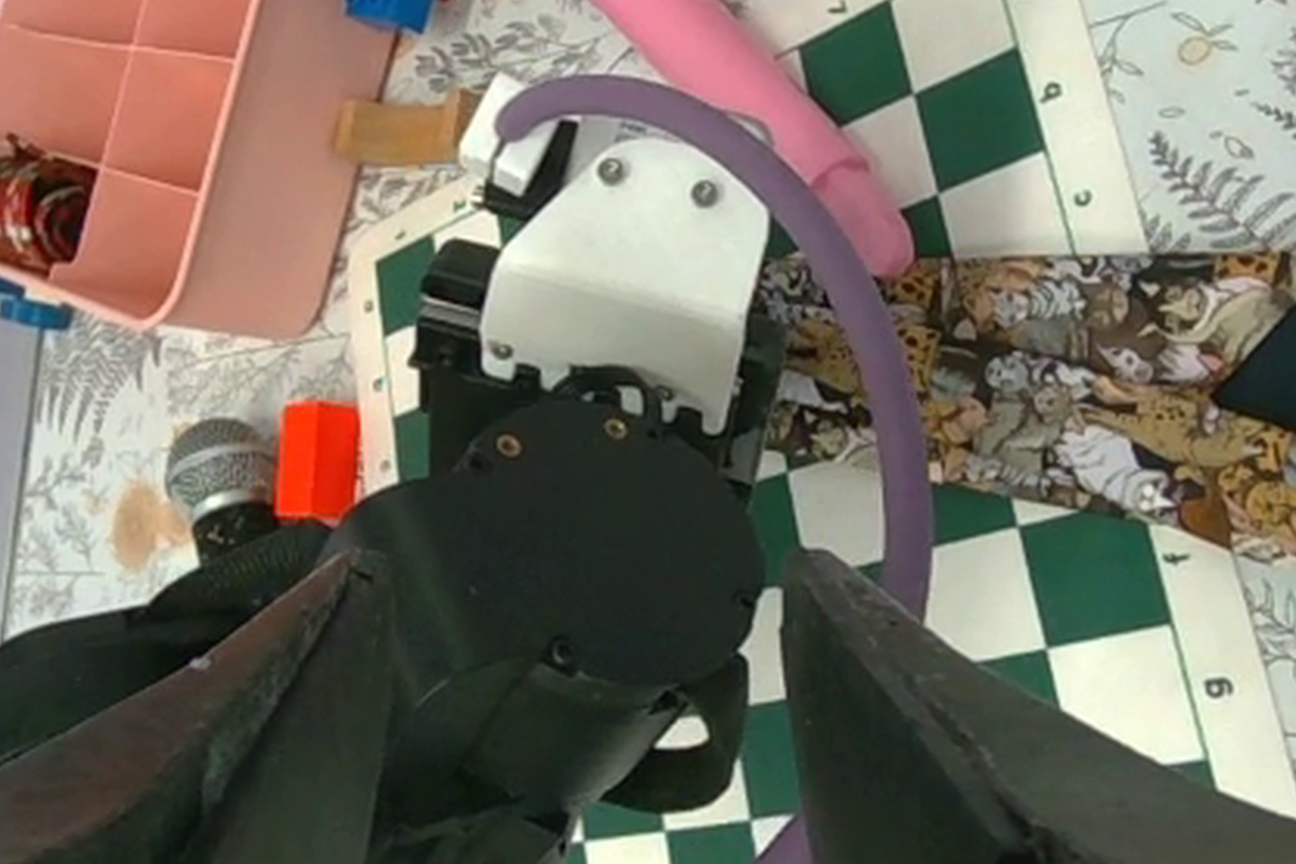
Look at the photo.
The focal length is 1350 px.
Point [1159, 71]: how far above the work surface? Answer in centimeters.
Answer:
0.0 cm
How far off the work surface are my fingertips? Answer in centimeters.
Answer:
28.1 cm
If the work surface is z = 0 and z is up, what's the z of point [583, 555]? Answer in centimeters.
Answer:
22.6 cm
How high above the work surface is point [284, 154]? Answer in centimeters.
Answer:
4.9 cm
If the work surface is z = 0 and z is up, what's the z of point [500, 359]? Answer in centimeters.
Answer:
17.0 cm
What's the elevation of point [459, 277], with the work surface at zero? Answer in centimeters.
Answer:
17.2 cm
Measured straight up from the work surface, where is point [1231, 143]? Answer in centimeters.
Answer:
0.0 cm
